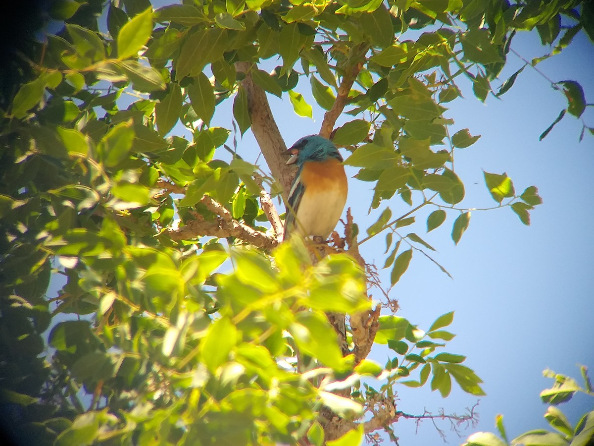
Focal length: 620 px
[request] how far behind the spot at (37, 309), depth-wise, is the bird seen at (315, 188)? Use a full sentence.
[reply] The depth offset of the bird seen at (315, 188) relative to the spot at (37, 309) is 25.6 cm.
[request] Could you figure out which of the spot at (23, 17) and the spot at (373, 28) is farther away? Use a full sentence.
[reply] Between the spot at (23, 17) and the spot at (373, 28), the more distant from the lens is the spot at (373, 28).
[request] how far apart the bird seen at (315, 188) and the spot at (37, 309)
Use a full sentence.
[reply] The straight-line distance between the bird seen at (315, 188) and the spot at (37, 309) is 30.7 cm.
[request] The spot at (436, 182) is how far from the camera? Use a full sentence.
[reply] The spot at (436, 182) sits 36.4 cm from the camera.
